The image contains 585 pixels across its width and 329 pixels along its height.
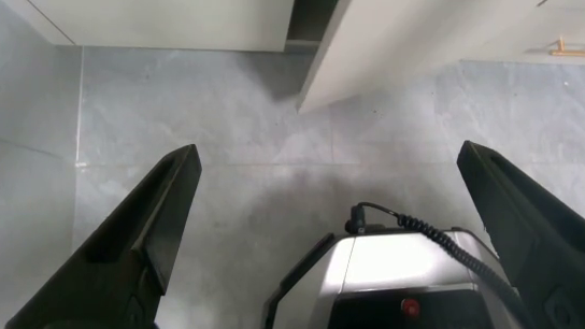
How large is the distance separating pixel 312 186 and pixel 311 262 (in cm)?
27.4

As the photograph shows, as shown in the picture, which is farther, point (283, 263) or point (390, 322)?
point (283, 263)

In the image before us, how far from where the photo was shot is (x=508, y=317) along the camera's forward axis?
57.9 centimetres

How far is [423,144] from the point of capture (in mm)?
874

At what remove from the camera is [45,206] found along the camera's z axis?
0.661 meters

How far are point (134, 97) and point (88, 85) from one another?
0.101 metres

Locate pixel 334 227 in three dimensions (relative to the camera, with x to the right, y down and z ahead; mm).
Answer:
(99, 148, 818)

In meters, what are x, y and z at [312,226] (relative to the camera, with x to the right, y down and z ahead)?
(0.046, 0.144, 0.813)

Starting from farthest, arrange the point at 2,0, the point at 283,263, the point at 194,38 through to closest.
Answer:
the point at 283,263
the point at 194,38
the point at 2,0

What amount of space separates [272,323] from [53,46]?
653mm

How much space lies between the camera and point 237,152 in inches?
32.16

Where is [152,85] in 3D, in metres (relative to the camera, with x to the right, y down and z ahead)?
(-0.319, -0.179, 0.812)

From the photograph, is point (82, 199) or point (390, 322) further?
point (82, 199)

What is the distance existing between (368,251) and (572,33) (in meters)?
0.634

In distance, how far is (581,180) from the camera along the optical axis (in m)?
0.912

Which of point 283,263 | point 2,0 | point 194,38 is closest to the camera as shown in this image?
point 2,0

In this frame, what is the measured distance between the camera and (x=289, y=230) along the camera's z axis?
805 millimetres

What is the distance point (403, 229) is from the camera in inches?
22.85

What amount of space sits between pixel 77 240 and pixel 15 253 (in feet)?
0.557

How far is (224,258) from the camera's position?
780mm

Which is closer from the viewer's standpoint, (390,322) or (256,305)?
(390,322)

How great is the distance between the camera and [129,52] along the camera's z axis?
2.674 feet

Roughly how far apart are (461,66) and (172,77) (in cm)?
73.6
